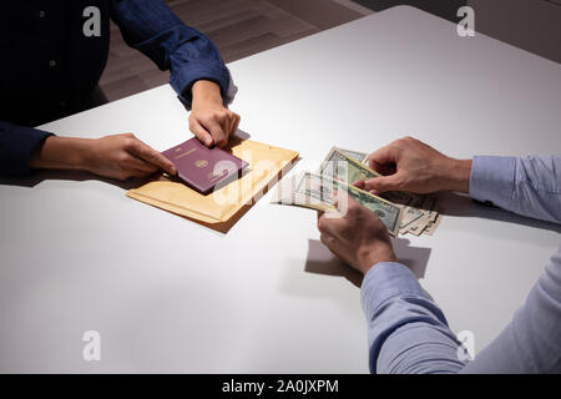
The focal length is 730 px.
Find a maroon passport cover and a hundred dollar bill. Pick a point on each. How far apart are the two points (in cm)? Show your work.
Maroon passport cover: at (202, 165), depth ≈ 108.7 cm
Hundred dollar bill: at (324, 201), depth ≈ 96.8 cm
Difference across the image ≈ 18.2 cm
Depth difference = 108.7 - 96.8 = 11.9 cm
Total distance = √(difference across the image² + depth difference²) = √(18.2² + 11.9²) = 21.7 cm
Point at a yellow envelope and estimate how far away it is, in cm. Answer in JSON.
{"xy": [225, 192], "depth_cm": 105.1}
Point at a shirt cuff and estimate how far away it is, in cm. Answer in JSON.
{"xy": [388, 286], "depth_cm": 88.8}
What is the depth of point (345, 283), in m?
0.935
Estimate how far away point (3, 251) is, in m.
0.974
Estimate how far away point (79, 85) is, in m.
1.375
